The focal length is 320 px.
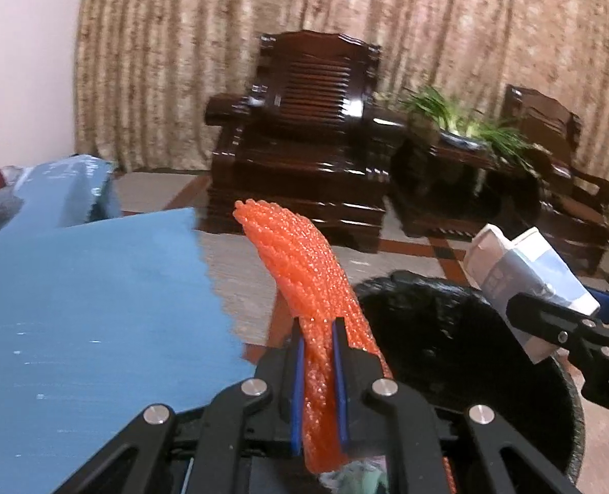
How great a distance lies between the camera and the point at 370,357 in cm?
9.2

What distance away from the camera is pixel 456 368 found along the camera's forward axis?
0.379 m

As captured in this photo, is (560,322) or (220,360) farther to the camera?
(220,360)

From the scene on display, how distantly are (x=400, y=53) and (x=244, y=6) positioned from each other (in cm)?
103.3

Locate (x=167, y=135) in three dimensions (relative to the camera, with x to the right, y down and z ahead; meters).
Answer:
(-0.993, -0.804, 2.024)

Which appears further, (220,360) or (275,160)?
(275,160)

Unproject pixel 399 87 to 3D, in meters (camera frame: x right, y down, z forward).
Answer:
(0.574, -0.991, 1.702)

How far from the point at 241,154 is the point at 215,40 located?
1074mm

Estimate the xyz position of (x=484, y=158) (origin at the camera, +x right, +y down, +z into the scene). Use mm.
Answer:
(907, -454, 1362)

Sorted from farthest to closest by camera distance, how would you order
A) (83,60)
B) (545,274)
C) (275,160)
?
1. (83,60)
2. (275,160)
3. (545,274)

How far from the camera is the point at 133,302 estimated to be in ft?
1.131

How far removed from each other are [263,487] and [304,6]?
2097 millimetres

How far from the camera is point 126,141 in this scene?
201.5 centimetres

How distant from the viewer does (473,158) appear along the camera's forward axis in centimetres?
136.3

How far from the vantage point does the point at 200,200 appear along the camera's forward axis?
1.736 m

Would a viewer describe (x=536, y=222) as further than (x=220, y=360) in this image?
Yes

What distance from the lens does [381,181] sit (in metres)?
1.272

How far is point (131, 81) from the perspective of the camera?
1.786 meters

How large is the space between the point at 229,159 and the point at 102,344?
1098 mm

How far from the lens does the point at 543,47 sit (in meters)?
1.410

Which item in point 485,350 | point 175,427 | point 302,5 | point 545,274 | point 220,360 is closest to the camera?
point 175,427

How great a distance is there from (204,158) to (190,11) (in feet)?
3.591

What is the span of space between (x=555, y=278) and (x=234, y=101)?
1.282 meters
